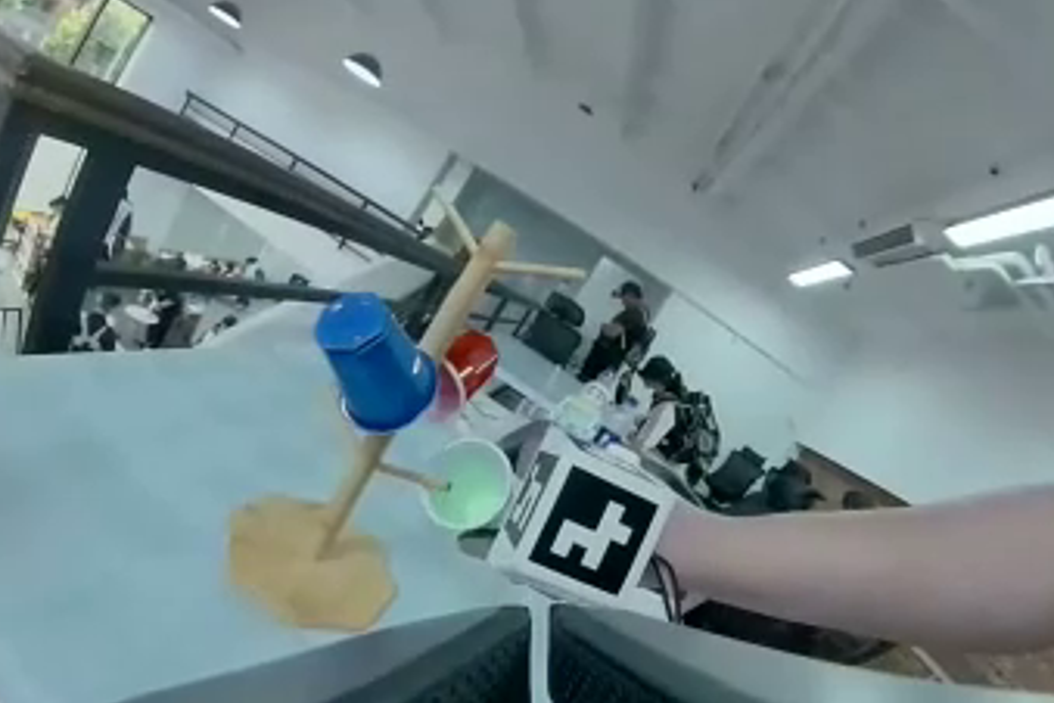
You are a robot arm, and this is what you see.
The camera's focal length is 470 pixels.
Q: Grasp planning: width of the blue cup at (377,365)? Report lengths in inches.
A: 2.0in
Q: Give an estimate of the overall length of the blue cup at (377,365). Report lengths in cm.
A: Best guess, 9.2cm.
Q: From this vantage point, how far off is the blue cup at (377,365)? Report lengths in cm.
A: The depth is 28.0cm.
